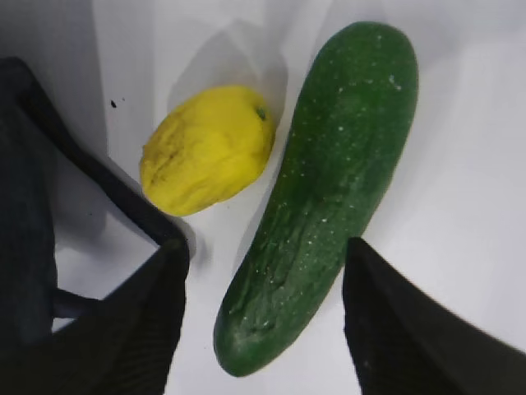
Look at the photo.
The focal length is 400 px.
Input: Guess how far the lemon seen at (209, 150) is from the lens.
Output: ~19.5 cm
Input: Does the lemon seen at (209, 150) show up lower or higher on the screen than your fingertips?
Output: Higher
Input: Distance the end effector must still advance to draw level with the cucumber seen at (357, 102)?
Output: ~6.1 cm
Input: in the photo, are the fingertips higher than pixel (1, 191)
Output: No
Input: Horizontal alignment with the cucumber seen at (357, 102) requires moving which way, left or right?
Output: Right
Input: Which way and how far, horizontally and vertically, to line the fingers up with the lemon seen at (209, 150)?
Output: 2.3 cm left, 0.7 cm up
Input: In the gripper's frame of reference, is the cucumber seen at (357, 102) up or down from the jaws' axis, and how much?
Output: 3.5 cm up
